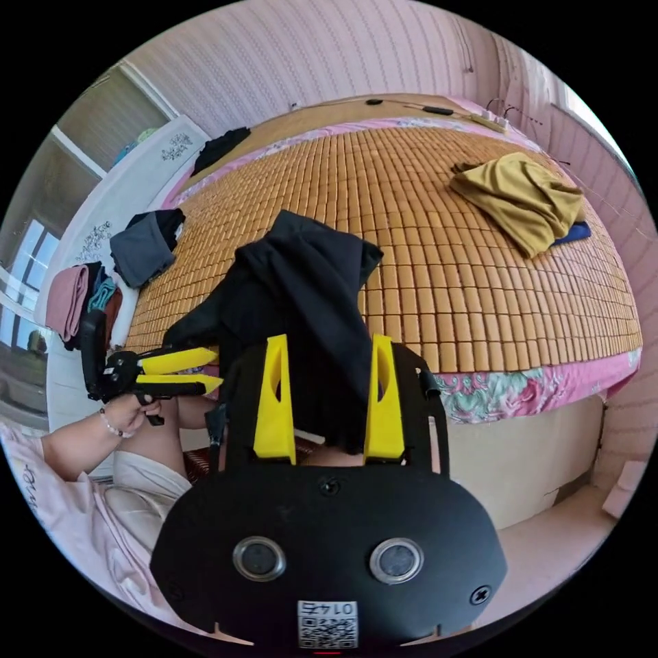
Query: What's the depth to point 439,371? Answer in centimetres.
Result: 21.3 cm
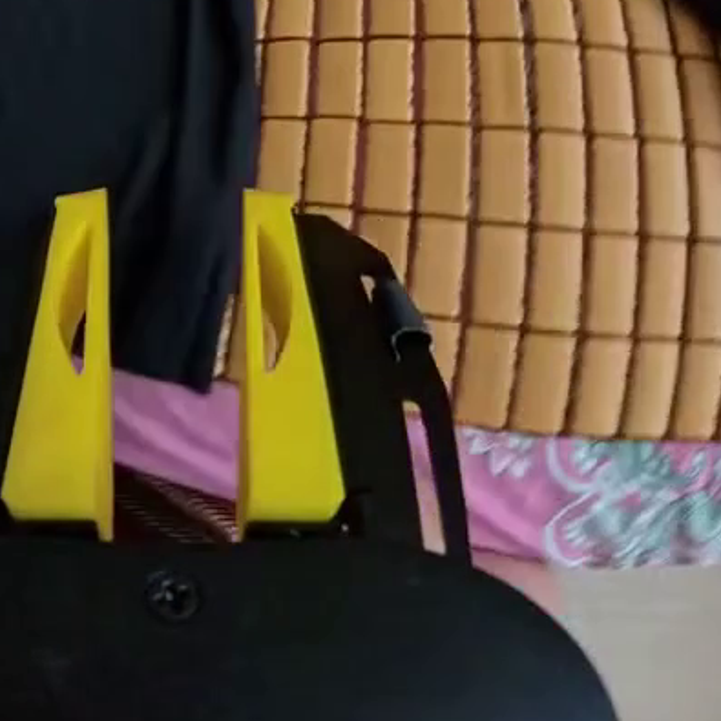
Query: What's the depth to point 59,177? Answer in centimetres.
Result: 20.7 cm
